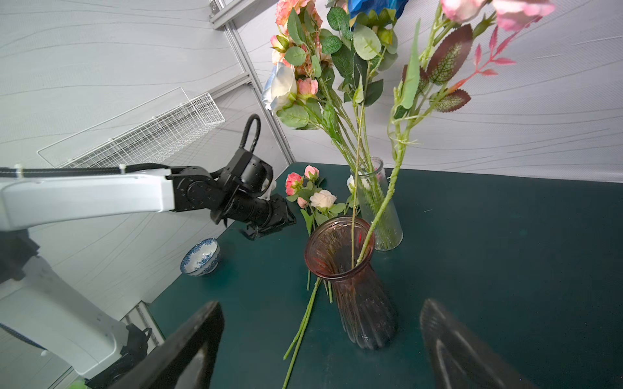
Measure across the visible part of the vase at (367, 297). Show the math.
Real size: about 22.3 cm
Edge pixels: (324, 223), (391, 338)
Size in the image = sqrt((391 - 324)^2 + (338 - 223)^2) = 133 px
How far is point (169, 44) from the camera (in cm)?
71.7
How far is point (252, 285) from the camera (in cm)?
57.5
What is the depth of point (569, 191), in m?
0.477
